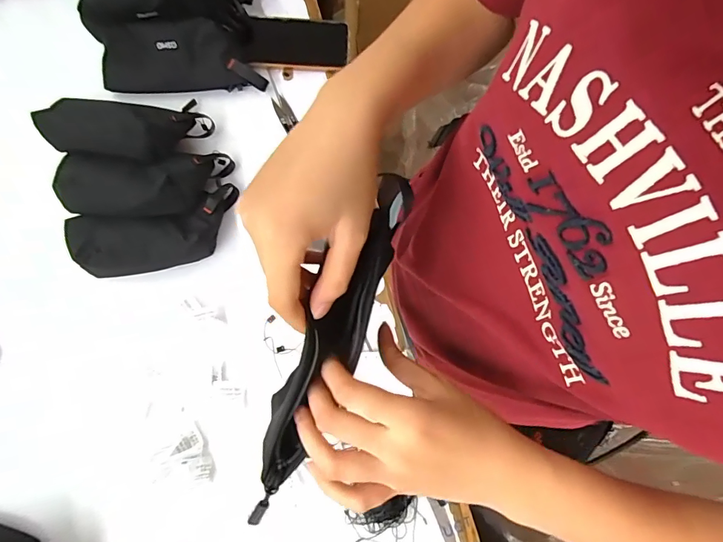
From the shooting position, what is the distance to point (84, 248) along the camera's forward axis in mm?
503

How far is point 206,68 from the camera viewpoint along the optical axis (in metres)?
0.549

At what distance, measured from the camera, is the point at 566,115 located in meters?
0.182

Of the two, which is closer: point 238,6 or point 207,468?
point 207,468

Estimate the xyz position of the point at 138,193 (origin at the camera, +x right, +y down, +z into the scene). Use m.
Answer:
(-0.267, -0.093, 0.491)

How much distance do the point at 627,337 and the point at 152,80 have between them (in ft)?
2.058

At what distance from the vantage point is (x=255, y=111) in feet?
1.875

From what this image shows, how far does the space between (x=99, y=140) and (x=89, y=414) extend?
0.357 metres

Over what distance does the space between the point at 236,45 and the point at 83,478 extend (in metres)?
0.603

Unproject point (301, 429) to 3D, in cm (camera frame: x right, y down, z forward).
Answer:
(-3.8, 10.0, 25.8)

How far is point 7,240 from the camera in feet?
2.269

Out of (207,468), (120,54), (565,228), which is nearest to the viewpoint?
(565,228)

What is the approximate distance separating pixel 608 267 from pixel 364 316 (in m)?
0.143

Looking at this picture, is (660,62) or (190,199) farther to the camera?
(190,199)

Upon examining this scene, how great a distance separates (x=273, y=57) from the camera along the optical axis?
57.7 centimetres

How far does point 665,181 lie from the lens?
162 mm

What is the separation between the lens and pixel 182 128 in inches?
21.00

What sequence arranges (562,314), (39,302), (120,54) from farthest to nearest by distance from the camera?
(39,302), (120,54), (562,314)

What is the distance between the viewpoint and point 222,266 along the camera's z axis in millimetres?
547

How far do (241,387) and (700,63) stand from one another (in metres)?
0.502

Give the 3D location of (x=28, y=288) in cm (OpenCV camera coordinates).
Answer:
(-52.9, 2.7, 65.1)

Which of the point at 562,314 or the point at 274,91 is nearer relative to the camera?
the point at 562,314

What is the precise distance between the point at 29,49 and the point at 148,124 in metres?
0.331
